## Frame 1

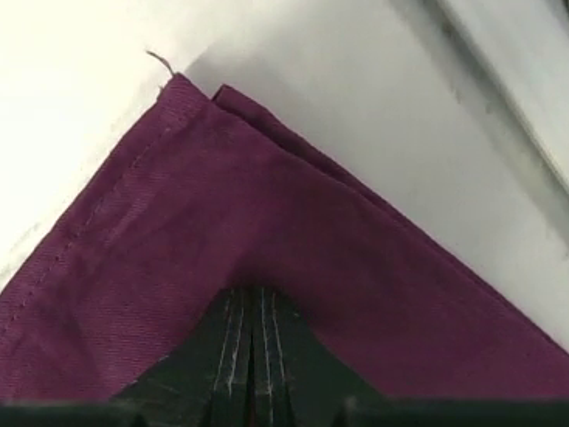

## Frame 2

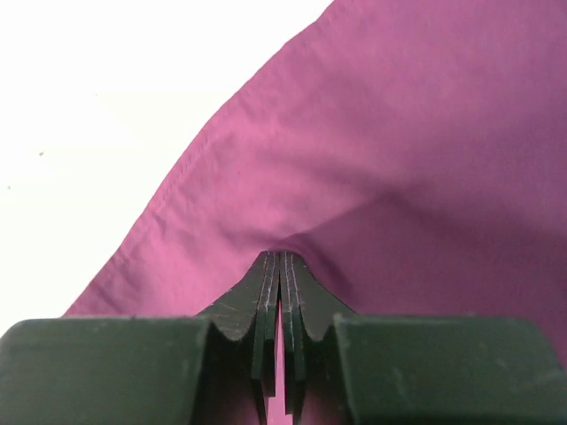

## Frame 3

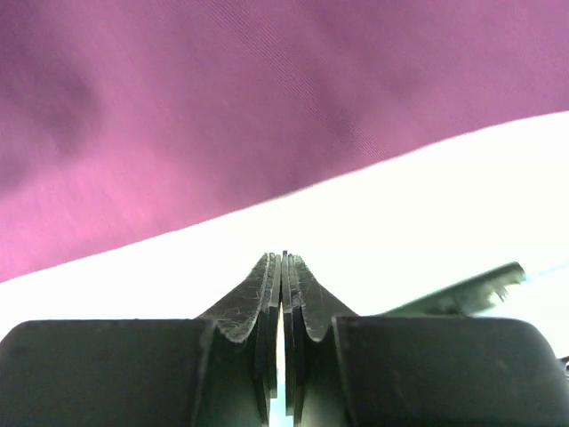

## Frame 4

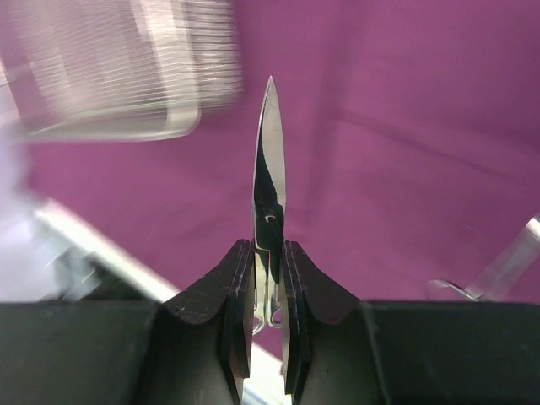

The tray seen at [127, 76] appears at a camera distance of 34.3 centimeters.
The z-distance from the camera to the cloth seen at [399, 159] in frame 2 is 13.1 centimeters.
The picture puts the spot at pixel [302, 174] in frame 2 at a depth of 14.4 centimeters.
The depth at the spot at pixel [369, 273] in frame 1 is 13.8 centimeters.
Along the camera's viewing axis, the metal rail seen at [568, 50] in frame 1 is 13.5 centimeters out.
